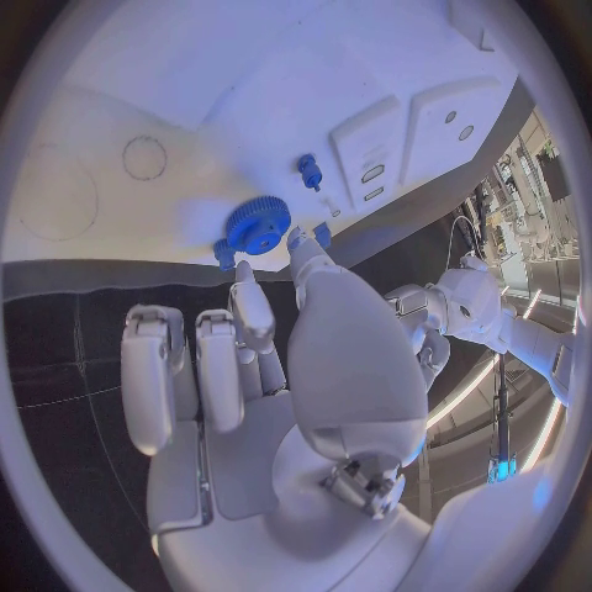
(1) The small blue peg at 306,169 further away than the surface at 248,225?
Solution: No
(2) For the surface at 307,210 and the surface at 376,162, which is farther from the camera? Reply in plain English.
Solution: The surface at 307,210 lies farther out.
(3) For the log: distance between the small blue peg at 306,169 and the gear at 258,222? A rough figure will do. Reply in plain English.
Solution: Straight line: 51 mm.
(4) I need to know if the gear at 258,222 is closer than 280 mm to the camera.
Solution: Yes
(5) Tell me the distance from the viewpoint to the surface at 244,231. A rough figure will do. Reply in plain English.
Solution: Depth: 133 mm.
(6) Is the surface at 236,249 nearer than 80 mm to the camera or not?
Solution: No
